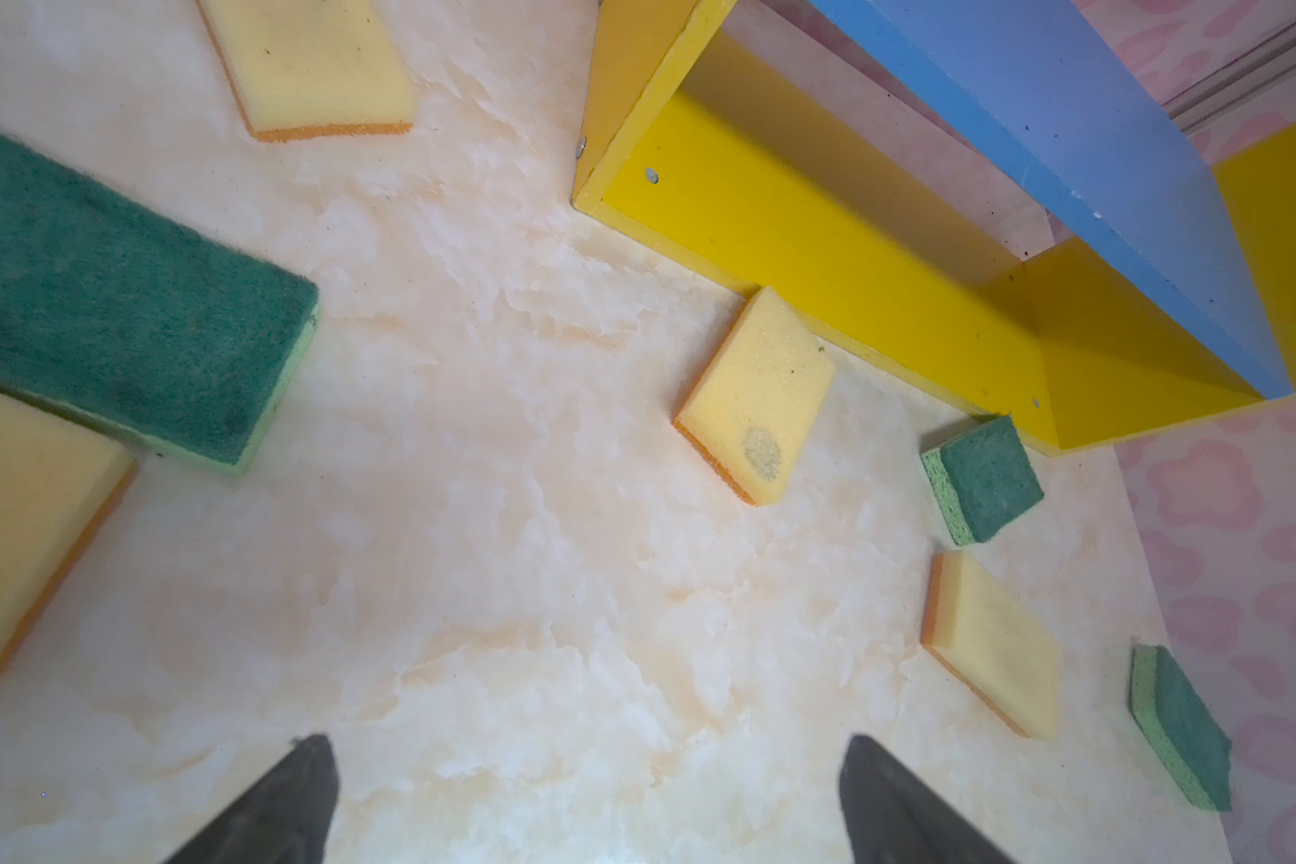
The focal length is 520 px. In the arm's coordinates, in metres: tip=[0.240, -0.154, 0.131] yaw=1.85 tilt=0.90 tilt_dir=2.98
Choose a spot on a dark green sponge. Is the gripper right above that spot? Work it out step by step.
Dark green sponge: pixel (23, 277)
Spot straight below the gripper: (423, 710)
Error right in the picture ~ -0.134 m
Error up in the picture ~ 0.121 m
Picture right, in the arm's axes = (cos(yaw), sin(yaw)) = (cos(1.85), sin(1.85)) = (-0.276, 0.961)
Picture up, in the arm's axes = (-sin(yaw), cos(yaw)) = (-0.961, -0.276)
Move = error right * picture right + error up * picture up = -0.134 * (-0.276, 0.961) + 0.121 * (-0.961, -0.276) = (-0.079, -0.162) m
Target = tip + move = (0.240, -0.154) + (-0.079, -0.162) = (0.161, -0.316) m
Length of the move = sqrt((-0.079)**2 + (-0.162)**2) = 0.180 m
Lined up (within 0.02 m)? 0.180 >= 0.02, so no
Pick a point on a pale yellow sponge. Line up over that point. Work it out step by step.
Pale yellow sponge: pixel (994, 647)
Spot straight below the gripper: (423, 710)
Error right in the picture ~ 0.359 m
Error up in the picture ~ 0.020 m
Picture right, in the arm's axes = (cos(yaw), sin(yaw)) = (cos(1.85), sin(1.85)) = (-0.276, 0.961)
Picture up, in the arm's axes = (-sin(yaw), cos(yaw)) = (-0.961, -0.276)
Move = error right * picture right + error up * picture up = 0.359 * (-0.276, 0.961) + 0.020 * (-0.961, -0.276) = (-0.118, 0.339) m
Target = tip + move = (0.240, -0.154) + (-0.118, 0.339) = (0.122, 0.185) m
Length of the move = sqrt((-0.118)**2 + 0.339**2) = 0.359 m
Already lined up (within 0.02 m)? 0.359 >= 0.02, so no
